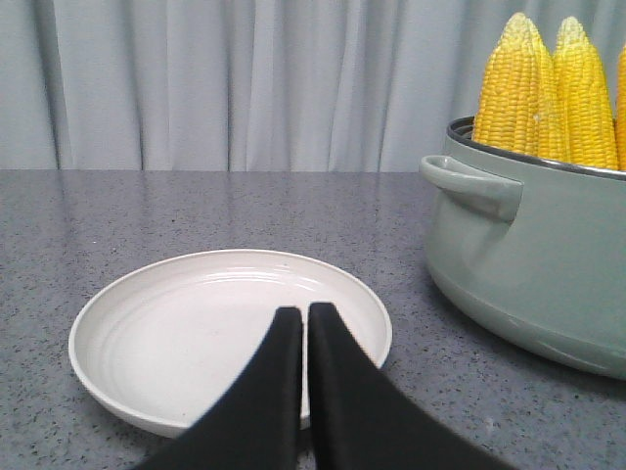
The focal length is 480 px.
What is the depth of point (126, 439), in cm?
25.1
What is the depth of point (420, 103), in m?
0.755
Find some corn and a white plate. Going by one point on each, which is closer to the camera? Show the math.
Corn: at (581, 78), depth ~ 40.8 cm
White plate: at (166, 337), depth ~ 32.3 cm
Compare the depths: 32.3 < 40.8
Closer to the camera: white plate
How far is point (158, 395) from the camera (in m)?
0.273
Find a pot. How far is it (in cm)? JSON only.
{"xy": [526, 237], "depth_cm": 29.1}
